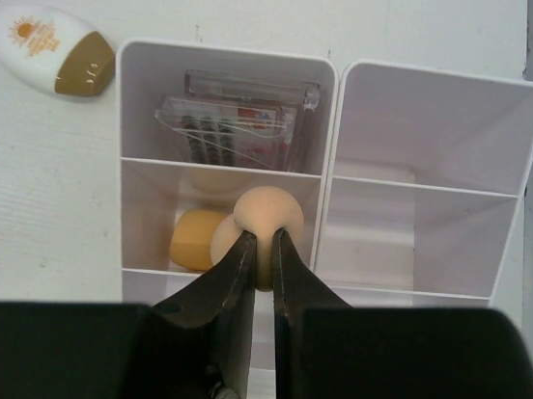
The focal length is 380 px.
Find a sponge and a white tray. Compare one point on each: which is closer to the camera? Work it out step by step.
Sponge: at (190, 245), depth ≈ 23.1 cm
White tray: at (407, 187), depth ≈ 18.3 cm
Comparison: 18.3 < 23.1
Closer to the camera: white tray
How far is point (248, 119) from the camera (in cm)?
18.5
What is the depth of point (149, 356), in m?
0.044
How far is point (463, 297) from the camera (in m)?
0.196
